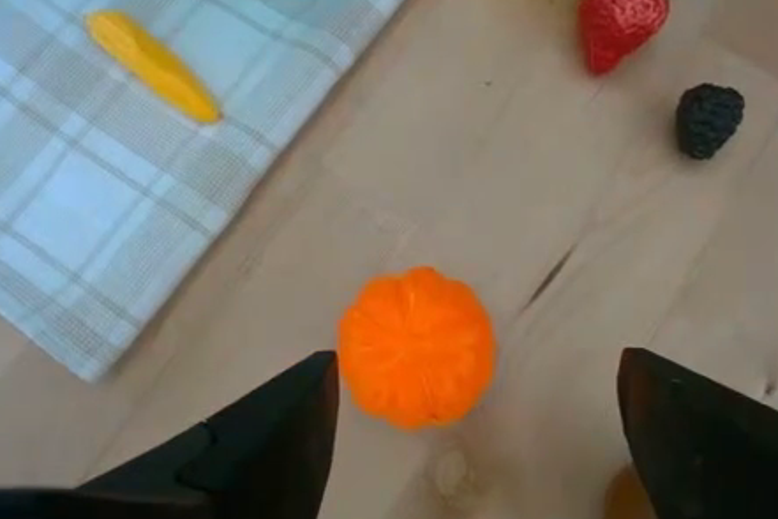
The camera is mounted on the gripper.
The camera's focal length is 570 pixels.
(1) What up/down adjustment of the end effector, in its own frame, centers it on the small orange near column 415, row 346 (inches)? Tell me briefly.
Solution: You'd move 0.8 in down.
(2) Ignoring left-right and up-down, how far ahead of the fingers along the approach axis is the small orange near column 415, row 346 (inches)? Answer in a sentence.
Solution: In the gripper's forward direction, the gap from the tips to the small orange near column 415, row 346 measures 2.0 in.
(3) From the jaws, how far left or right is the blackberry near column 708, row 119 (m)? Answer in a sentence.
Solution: To line the gripper up with the blackberry near column 708, row 119, it needs to move 0.097 m to the right.
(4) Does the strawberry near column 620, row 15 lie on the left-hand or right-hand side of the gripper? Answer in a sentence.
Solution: Relative to the gripper, the strawberry near column 620, row 15 is on the right.
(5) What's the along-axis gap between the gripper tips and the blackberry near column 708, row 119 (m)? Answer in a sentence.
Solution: The fingertips would draw level with the blackberry near column 708, row 119 after a forward move of 0.118 m.
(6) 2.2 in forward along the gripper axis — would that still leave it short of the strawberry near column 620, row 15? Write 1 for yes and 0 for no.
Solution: 1
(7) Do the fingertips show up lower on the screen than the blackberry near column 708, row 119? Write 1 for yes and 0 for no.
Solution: 1.
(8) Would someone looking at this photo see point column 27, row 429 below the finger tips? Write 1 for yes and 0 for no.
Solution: 1.
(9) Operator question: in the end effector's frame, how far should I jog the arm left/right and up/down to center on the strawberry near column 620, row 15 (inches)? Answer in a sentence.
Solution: Move the gripper 2.6 in to the right and 2.9 in up.
